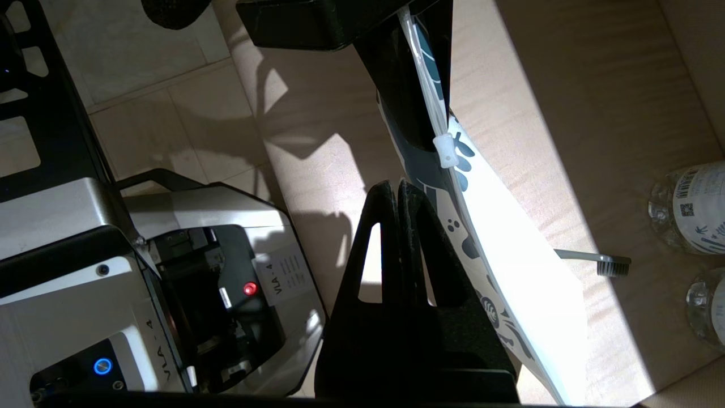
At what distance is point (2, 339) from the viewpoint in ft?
0.637

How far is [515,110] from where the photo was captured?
294mm

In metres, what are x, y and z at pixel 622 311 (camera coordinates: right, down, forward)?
(0.206, 0.087, 0.288)

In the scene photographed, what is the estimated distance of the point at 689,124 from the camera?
315 millimetres

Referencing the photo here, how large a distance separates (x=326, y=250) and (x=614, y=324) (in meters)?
0.235

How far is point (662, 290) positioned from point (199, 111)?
111.2 centimetres

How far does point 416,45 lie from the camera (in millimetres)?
132

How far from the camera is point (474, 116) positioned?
288 millimetres

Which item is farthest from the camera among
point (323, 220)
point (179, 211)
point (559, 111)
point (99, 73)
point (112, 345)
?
point (99, 73)

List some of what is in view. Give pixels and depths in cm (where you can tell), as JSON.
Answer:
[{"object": "bag", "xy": [509, 254]}, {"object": "slider", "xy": [444, 150], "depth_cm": 13.7}]

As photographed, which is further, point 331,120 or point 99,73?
point 99,73

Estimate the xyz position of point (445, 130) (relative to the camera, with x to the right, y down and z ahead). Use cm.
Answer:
(3.1, -2.7, 13.9)

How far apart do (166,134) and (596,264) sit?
1.099 meters

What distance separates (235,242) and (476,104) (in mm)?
624

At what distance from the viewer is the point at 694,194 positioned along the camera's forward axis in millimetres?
261

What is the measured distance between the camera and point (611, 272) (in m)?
0.282

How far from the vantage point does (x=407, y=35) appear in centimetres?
13.1

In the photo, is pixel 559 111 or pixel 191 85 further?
pixel 191 85
